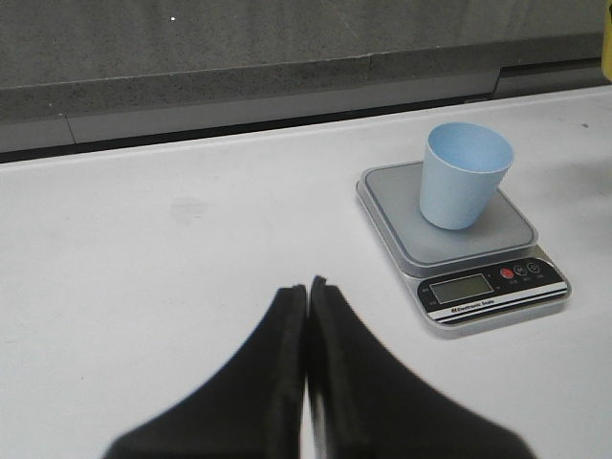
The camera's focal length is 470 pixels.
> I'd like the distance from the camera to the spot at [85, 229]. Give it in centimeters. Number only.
49.4
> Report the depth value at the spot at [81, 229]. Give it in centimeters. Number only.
49.3
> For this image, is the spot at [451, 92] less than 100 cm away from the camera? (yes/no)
Yes
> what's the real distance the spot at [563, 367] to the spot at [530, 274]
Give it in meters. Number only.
0.085
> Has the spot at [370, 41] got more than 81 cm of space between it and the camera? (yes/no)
No
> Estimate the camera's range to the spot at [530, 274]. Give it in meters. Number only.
0.441
